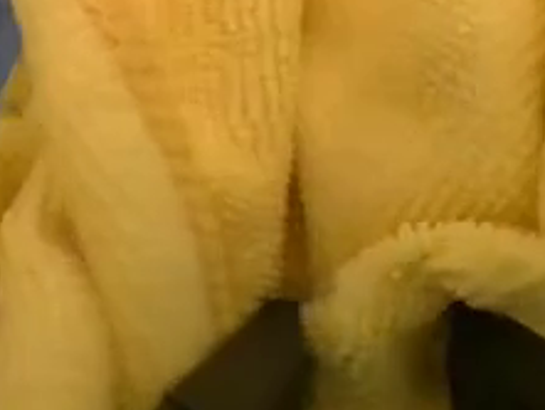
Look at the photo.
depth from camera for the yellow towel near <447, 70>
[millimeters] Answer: 92 mm
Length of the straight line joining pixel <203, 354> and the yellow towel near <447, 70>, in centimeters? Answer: 4.3 cm
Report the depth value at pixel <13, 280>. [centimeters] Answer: 9.0 cm
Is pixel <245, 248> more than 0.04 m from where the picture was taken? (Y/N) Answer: Y
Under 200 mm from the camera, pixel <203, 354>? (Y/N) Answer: Y
